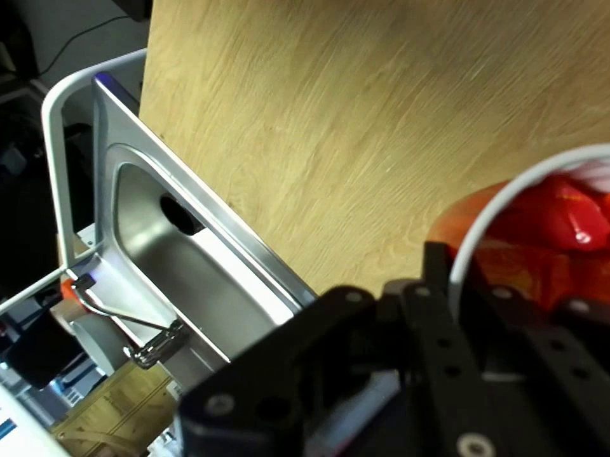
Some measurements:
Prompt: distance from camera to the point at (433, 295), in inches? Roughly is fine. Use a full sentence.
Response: The z-distance from the camera to the point at (433, 295) is 5 in.

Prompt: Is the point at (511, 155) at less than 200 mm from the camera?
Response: No

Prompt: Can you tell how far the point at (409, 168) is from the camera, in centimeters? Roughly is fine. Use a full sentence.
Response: Relative to the camera, the point at (409, 168) sits at a depth of 38 cm.

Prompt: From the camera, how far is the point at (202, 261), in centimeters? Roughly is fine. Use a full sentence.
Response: The z-distance from the camera to the point at (202, 261) is 101 cm.

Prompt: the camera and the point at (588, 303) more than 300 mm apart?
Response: No

